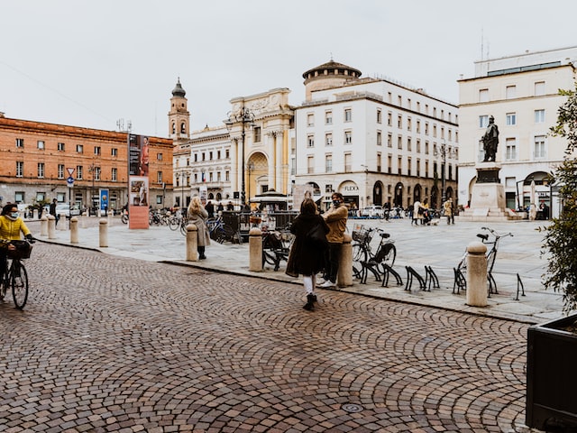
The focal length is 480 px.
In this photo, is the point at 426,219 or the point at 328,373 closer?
the point at 328,373

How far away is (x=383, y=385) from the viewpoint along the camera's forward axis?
177 inches

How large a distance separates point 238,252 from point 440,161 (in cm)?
6699

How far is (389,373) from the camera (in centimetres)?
480

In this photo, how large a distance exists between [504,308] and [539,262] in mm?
6078

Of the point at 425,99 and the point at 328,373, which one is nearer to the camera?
the point at 328,373

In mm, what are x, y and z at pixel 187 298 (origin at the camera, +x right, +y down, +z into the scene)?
(-1805, 1452, 8555)

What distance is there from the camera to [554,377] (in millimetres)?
3238

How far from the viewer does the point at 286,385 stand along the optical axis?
4465 mm

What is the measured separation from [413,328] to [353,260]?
663 cm

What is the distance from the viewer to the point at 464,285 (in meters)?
9.07

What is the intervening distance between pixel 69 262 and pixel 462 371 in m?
11.9

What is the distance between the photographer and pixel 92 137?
7344 centimetres

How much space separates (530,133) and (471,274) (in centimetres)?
4983

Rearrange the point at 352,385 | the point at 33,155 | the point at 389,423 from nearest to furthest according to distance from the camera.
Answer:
the point at 389,423 < the point at 352,385 < the point at 33,155

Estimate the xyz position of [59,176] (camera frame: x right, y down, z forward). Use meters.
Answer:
(-33.52, -5.88, 70.50)

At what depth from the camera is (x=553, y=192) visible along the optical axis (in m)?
37.9

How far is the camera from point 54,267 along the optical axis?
12438 mm

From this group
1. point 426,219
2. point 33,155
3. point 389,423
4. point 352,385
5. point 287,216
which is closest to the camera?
point 389,423

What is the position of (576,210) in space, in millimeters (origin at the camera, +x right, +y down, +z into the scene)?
(1942, -40, 3240)

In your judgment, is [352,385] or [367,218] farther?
[367,218]

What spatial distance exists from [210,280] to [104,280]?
2290mm

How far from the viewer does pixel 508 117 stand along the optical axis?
52469mm
